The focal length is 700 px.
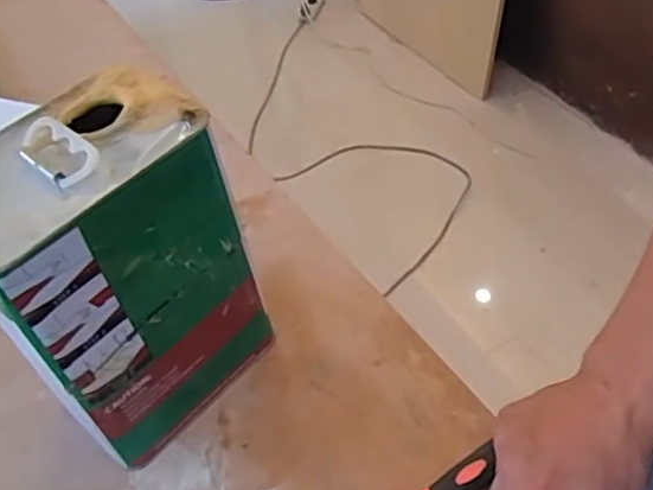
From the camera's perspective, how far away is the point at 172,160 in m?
0.401

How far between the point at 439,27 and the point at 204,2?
0.803 metres

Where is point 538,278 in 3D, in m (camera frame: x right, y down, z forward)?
(0.472, 0.073, 1.541)

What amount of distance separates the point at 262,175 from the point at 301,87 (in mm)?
370

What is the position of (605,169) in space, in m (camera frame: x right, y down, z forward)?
(0.684, -0.187, 1.689)

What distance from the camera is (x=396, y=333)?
1.856 ft

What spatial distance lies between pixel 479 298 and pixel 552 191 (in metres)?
0.369

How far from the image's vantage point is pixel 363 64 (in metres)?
2.100

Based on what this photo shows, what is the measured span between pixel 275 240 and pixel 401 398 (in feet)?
0.668

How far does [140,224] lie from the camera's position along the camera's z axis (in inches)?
16.05

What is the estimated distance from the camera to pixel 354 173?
1.779 metres

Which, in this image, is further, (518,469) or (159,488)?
(159,488)

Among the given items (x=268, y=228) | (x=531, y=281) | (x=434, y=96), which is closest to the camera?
(x=268, y=228)

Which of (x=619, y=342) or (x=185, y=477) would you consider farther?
(x=185, y=477)

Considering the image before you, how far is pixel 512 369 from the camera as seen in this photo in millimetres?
1436

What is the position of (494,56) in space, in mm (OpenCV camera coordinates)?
(474, -531, 1930)

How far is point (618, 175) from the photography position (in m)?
1.674

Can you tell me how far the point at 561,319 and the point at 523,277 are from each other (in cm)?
12.8

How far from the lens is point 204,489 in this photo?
500 mm

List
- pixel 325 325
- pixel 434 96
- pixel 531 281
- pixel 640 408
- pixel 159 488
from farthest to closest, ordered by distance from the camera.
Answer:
pixel 434 96
pixel 531 281
pixel 325 325
pixel 159 488
pixel 640 408

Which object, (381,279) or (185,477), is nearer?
(185,477)

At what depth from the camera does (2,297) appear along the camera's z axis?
1.185ft

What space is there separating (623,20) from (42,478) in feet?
4.799
